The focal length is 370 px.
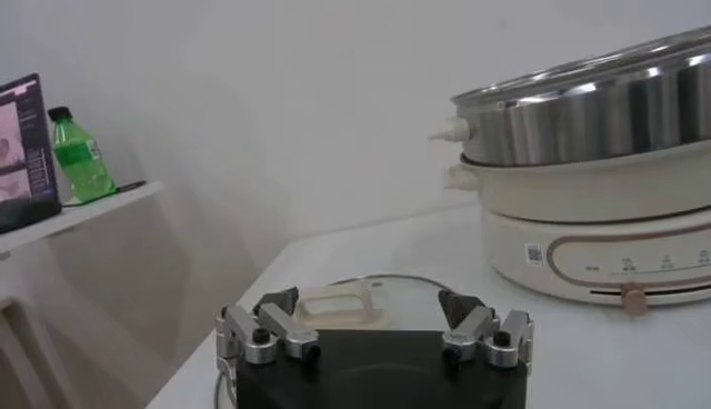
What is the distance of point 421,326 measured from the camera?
1.325 ft

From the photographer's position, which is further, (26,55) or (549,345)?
(26,55)

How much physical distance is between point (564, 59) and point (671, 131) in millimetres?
421

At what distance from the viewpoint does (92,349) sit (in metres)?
1.12

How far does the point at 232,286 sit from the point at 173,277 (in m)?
0.17

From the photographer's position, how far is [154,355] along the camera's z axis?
106.6cm

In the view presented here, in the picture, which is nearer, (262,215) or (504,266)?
(504,266)

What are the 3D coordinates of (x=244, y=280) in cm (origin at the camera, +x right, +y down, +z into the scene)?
(-28.1, 18.5, 91.0)

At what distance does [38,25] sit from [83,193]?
48.5cm

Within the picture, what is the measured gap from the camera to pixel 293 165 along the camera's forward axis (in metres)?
0.79

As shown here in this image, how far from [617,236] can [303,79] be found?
600 millimetres

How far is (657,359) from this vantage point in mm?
281

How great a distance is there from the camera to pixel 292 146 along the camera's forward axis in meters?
0.78

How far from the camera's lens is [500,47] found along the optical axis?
2.088 ft

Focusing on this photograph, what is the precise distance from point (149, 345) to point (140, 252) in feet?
0.99

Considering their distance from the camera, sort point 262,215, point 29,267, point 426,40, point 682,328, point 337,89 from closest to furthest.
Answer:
point 682,328 < point 426,40 < point 337,89 < point 262,215 < point 29,267

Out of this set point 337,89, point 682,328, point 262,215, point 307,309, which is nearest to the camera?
point 682,328

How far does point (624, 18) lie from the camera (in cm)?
57.3

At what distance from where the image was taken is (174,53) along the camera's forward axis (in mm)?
768

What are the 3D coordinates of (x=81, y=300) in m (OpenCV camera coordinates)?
(-0.812, 0.277, 1.064)

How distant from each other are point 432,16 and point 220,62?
0.43m

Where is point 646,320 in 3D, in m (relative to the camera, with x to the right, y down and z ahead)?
(0.253, 0.100, 0.317)

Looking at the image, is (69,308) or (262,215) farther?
(69,308)
